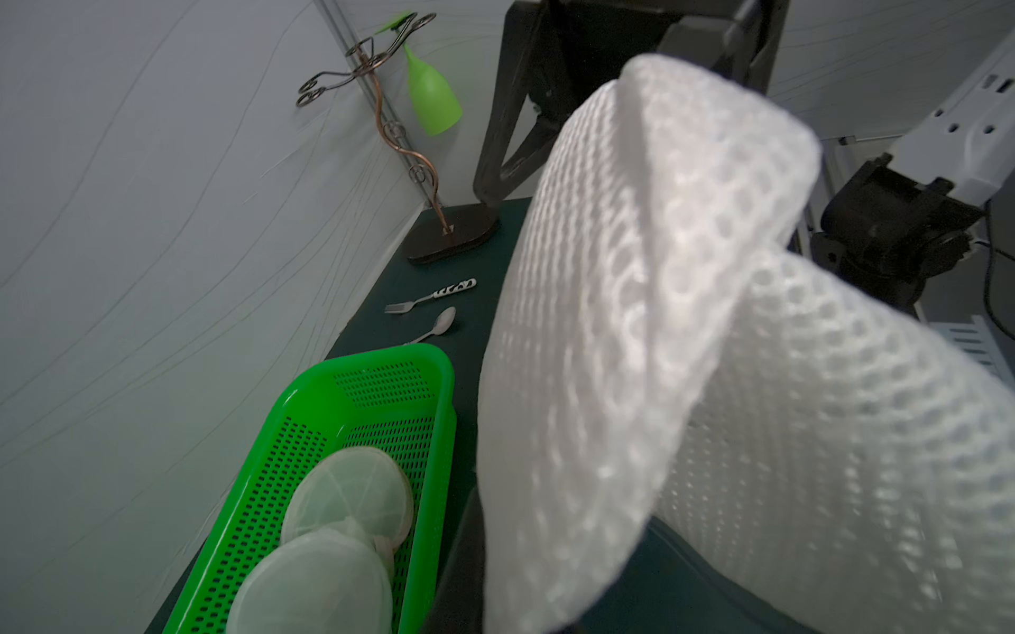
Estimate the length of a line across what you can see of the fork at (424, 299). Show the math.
Actual size ≈ 18.5 cm
Edges: (384, 312), (476, 283)
Size in pixels = √((476 − 384)² + (312 − 283)²) = 96 px
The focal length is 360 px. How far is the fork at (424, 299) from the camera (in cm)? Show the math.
Depth = focal length × actual size ÷ size in pixels = 360 × 18.5 ÷ 96 = 69.4 cm
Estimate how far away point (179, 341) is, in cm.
47.9
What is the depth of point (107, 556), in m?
0.412
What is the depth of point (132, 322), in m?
0.436
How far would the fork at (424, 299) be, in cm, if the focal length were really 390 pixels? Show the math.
Depth = focal length × actual size ÷ size in pixels = 390 × 18.5 ÷ 96 = 75.2 cm
